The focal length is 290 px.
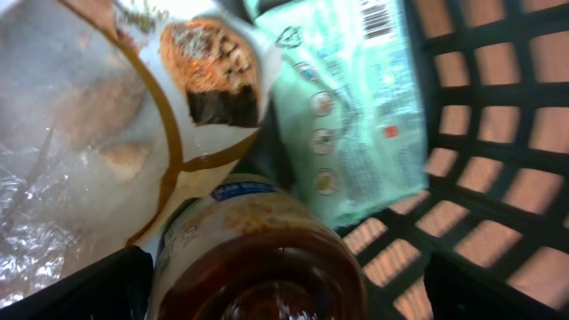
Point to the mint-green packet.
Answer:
(356, 98)

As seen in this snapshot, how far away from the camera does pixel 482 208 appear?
0.13 meters

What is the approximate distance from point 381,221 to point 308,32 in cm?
10.5

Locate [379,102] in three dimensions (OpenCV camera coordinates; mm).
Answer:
(47, -29, 144)

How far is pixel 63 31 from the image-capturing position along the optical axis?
0.279 feet

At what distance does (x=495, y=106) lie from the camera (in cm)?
13.9

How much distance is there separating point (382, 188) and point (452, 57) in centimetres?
7.7

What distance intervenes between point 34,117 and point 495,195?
0.18 metres

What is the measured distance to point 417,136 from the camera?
0.15m

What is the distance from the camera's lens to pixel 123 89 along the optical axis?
3.56 inches

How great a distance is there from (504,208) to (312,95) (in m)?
0.10

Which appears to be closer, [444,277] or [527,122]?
[444,277]

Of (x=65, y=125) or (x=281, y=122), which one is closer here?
(x=65, y=125)

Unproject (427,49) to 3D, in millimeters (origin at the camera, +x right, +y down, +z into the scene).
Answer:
(77, -60, 156)

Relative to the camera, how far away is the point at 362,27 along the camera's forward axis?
136 mm

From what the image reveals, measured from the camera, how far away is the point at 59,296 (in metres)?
0.06

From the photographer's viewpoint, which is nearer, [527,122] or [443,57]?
[527,122]

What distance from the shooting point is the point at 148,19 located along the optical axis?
9.2cm
